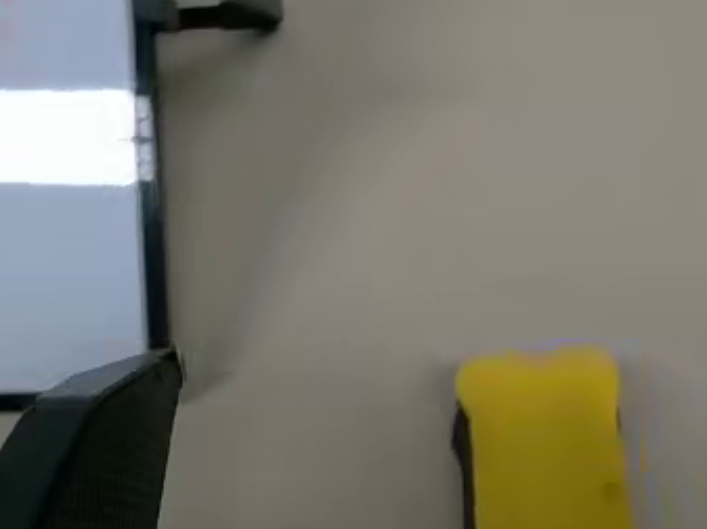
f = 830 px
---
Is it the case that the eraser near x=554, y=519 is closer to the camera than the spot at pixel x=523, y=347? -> Yes
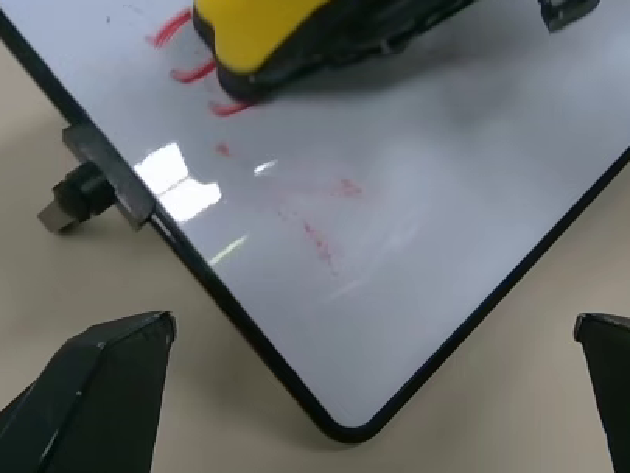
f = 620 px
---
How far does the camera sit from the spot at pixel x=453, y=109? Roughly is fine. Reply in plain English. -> From the viewpoint of this photo, the spot at pixel x=453, y=109 is 22 cm away.
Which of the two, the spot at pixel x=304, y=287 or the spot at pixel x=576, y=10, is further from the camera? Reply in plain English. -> When the spot at pixel x=304, y=287 and the spot at pixel x=576, y=10 are compared by camera distance, the farther is the spot at pixel x=304, y=287.
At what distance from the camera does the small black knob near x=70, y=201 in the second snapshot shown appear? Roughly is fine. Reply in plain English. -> As far as I can tell, the small black knob near x=70, y=201 in the second snapshot shown is 17 cm from the camera.
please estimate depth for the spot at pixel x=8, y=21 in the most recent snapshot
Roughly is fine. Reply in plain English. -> From where the picture was taken, the spot at pixel x=8, y=21 in the most recent snapshot is about 17 cm away.
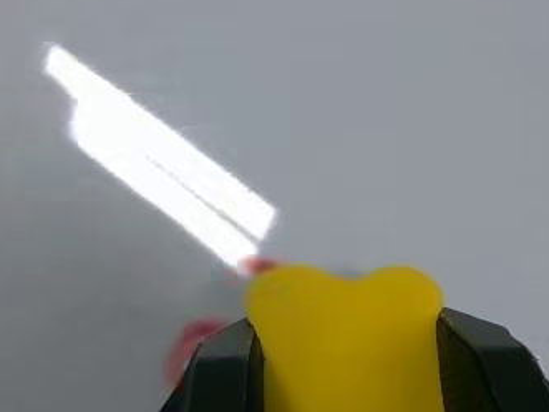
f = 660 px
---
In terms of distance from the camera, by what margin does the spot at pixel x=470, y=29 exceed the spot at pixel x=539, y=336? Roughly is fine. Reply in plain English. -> The depth offset of the spot at pixel x=470, y=29 relative to the spot at pixel x=539, y=336 is 2 cm.
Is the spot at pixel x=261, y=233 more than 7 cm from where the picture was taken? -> Yes
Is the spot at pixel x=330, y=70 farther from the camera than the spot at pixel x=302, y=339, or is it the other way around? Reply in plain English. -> Of the pair the spot at pixel x=330, y=70 and the spot at pixel x=302, y=339, the one farther out is the spot at pixel x=330, y=70.
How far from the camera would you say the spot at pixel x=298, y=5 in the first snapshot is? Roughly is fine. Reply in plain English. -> Measured from the camera, the spot at pixel x=298, y=5 in the first snapshot is 26 cm away.
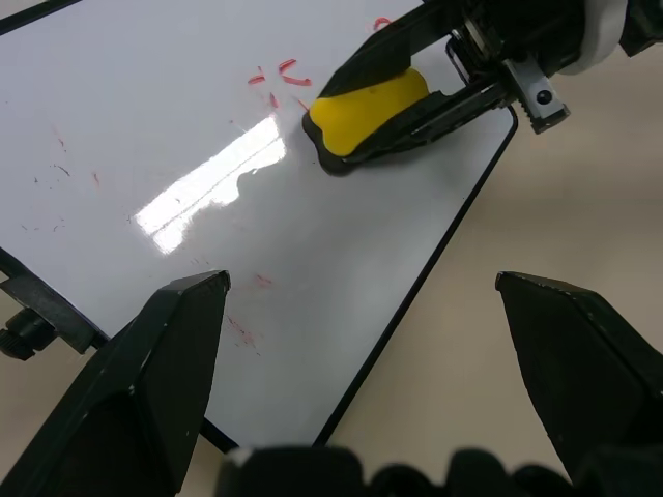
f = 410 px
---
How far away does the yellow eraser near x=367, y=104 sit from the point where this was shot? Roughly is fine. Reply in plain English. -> The distance between the lens and the yellow eraser near x=367, y=104 is 19 cm.
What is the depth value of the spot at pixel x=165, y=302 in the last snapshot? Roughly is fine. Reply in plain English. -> The spot at pixel x=165, y=302 in the last snapshot lies at roughly 7 cm from the camera.
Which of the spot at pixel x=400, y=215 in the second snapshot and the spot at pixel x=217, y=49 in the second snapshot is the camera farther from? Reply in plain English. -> Comparing the spot at pixel x=217, y=49 in the second snapshot and the spot at pixel x=400, y=215 in the second snapshot, the more distant object is the spot at pixel x=400, y=215 in the second snapshot.
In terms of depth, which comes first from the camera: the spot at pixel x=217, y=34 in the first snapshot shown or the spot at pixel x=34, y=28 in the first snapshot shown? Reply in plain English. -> Of the spot at pixel x=217, y=34 in the first snapshot shown and the spot at pixel x=34, y=28 in the first snapshot shown, the one in front from the camera's view is the spot at pixel x=34, y=28 in the first snapshot shown.
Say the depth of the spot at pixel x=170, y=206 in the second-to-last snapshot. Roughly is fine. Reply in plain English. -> The estimated depth of the spot at pixel x=170, y=206 in the second-to-last snapshot from the camera is 13 cm.
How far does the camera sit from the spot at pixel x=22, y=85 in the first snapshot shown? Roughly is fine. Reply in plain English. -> The camera sees the spot at pixel x=22, y=85 in the first snapshot shown at a depth of 20 cm.
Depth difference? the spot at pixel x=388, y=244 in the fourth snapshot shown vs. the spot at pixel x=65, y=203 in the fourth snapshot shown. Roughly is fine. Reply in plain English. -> Measured from the camera, the spot at pixel x=388, y=244 in the fourth snapshot shown sits behind the spot at pixel x=65, y=203 in the fourth snapshot shown by 6 cm.
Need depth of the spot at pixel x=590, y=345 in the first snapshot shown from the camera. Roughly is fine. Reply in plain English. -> Relative to the camera, the spot at pixel x=590, y=345 in the first snapshot shown sits at a depth of 21 cm.
